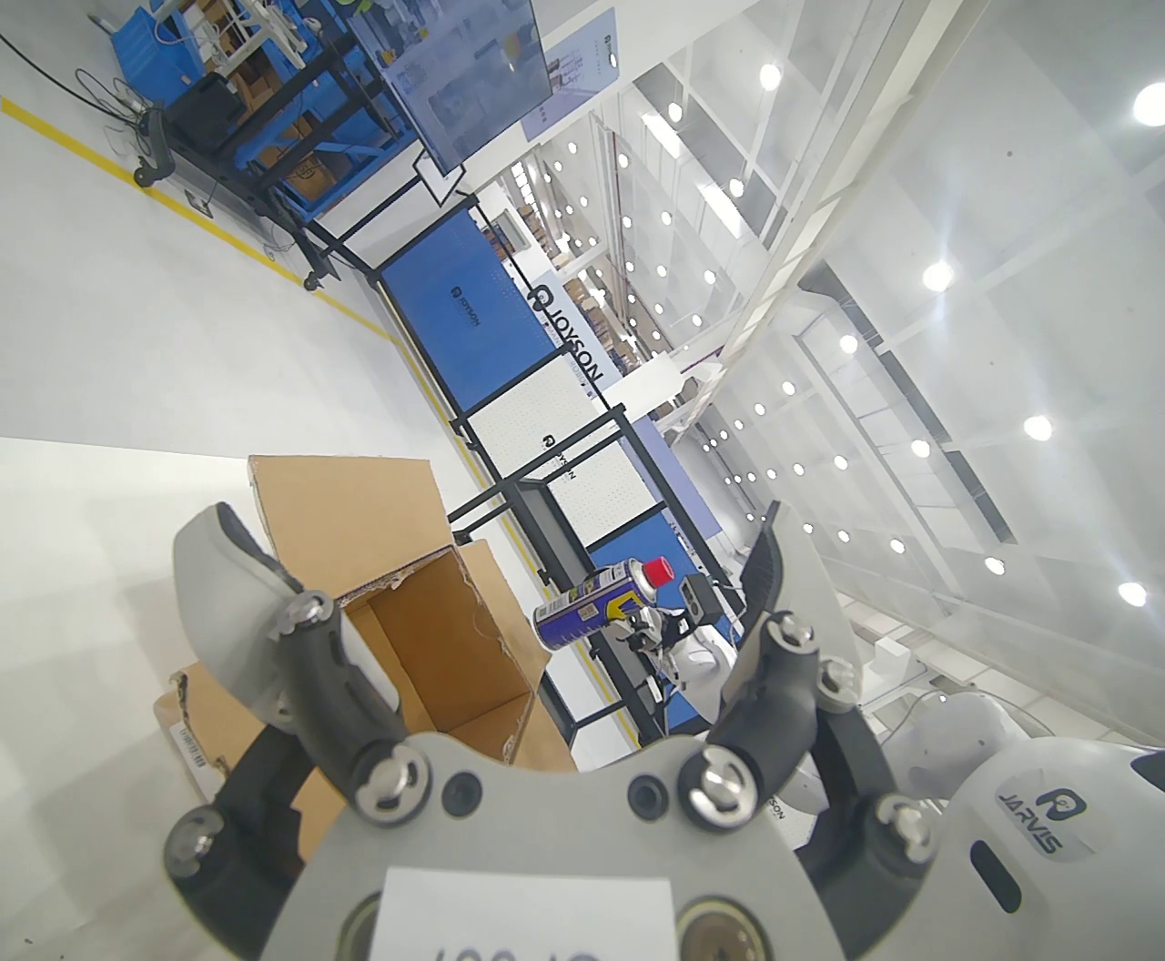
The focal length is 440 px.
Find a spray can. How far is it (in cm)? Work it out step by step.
Location: (621, 589)
Edges: (535, 631), (670, 567)
Size in the image = √((670 − 535)² + (631 − 567)²) = 149 px
Real size ≈ 19.7 cm
Distance from the camera = focal length × real size / size in the image = 440 × 19.7 / 149 = 58.2 cm
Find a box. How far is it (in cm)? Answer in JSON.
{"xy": [361, 529], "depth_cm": 39.6}
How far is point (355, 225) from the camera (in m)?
3.092
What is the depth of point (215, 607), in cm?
8.0
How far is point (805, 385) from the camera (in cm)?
574.1
